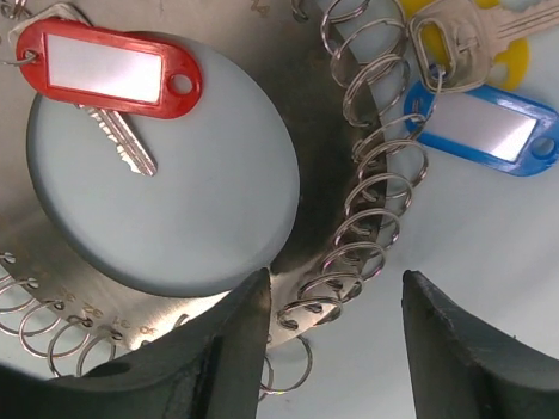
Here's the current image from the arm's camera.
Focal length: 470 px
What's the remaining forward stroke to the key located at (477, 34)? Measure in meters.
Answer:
0.042
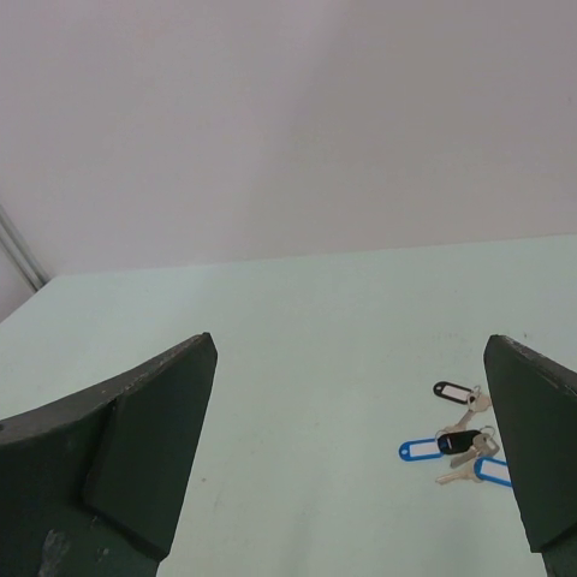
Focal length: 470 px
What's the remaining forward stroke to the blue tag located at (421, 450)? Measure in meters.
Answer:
0.095
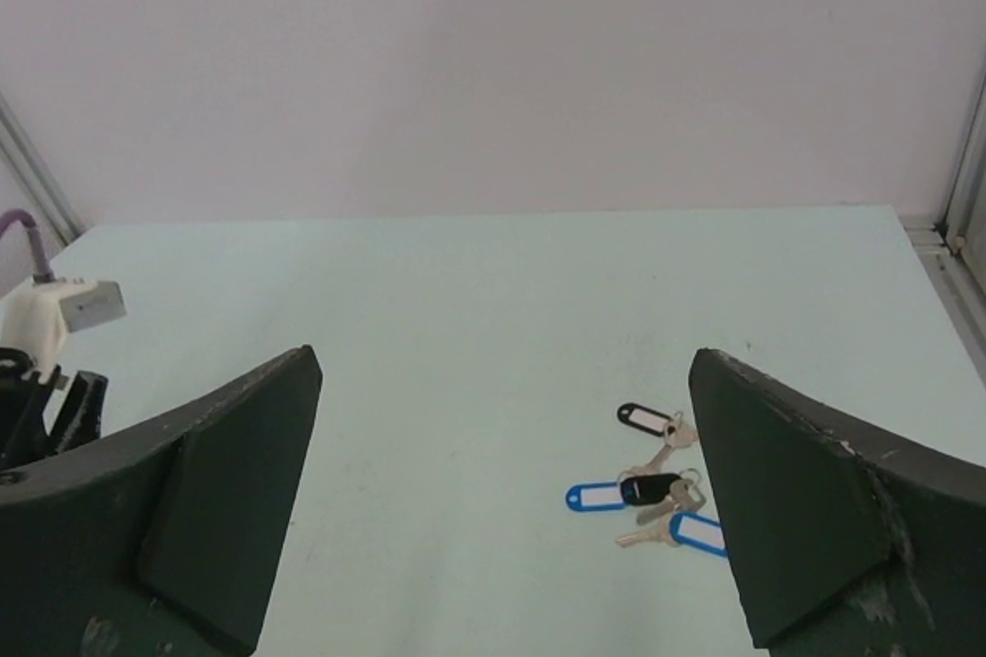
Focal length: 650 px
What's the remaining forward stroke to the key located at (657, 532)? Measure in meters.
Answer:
0.069
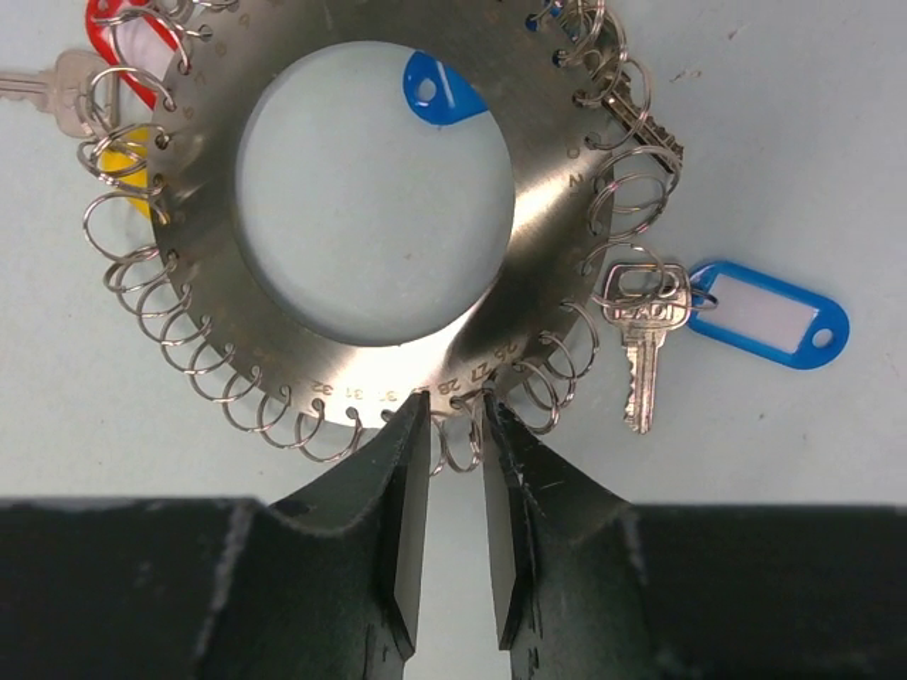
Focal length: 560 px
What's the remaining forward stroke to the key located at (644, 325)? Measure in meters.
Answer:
0.028
